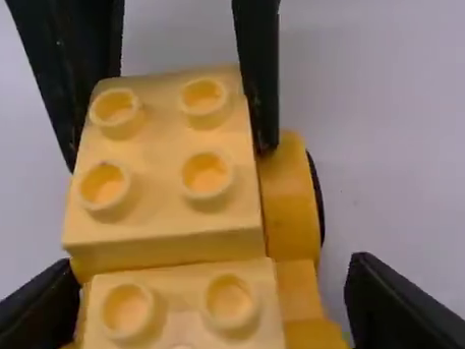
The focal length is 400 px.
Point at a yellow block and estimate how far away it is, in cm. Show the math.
Location: (291, 225)
Opposite edges: (281, 136), (295, 258)
Span in the image = √((295 − 281)² + (258 − 136)²) = 123 px
Physical span ≈ 2.7 cm
Distance from the camera = focal length × physical span / span in the image = 400 × 2.7 / 123 = 8.8 cm
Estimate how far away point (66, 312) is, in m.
0.086
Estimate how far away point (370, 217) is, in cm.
11.0
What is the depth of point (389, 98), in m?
0.135
